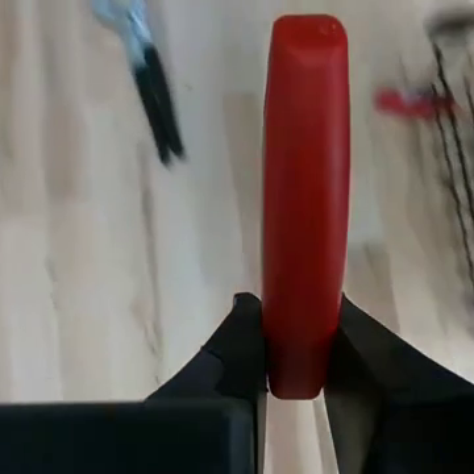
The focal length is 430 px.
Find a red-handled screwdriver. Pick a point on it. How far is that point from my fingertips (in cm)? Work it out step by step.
Where the fingertips would meet: pixel (291, 311), depth ≈ 10.9 cm
Red-handled screwdriver: pixel (304, 184), depth ≈ 7.4 cm
Ahead = object depth − fingertip depth = 7.4 − 10.9 = -3.5 cm
Right of the fingertips ≈ -0.1 cm
Down from the fingertips ≈ -2.8 cm
Distance = √(ahead² + right² + down²) = √((-3.5)² + (-0.1)² + (-2.8)²) = 4.5 cm
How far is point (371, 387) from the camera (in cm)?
6.4
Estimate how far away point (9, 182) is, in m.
0.402
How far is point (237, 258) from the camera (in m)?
0.393
